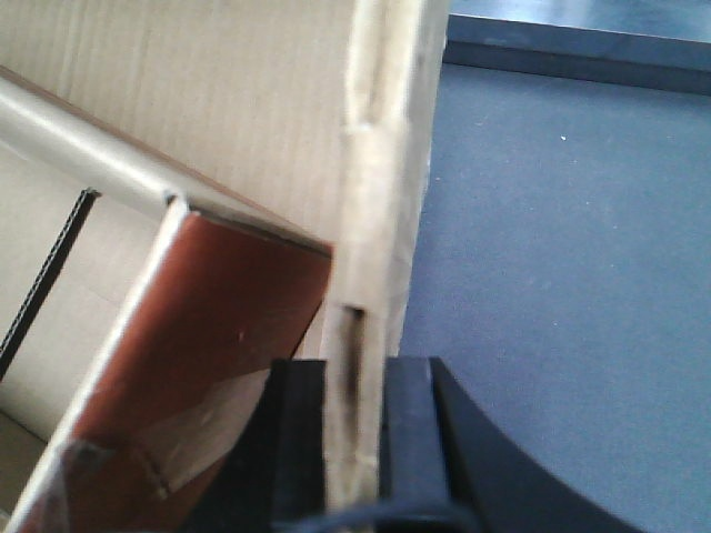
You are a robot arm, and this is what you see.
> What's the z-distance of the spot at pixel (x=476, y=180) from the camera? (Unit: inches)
Around 27.5 inches
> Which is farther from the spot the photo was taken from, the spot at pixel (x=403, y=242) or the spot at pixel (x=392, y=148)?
The spot at pixel (x=403, y=242)
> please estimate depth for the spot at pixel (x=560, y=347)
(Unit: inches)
Around 21.7 inches
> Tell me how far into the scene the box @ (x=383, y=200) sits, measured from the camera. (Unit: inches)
Around 3.3 inches
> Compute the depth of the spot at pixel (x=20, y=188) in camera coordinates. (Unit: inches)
Around 11.5 inches
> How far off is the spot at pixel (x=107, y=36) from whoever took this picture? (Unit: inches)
Around 11.0 inches
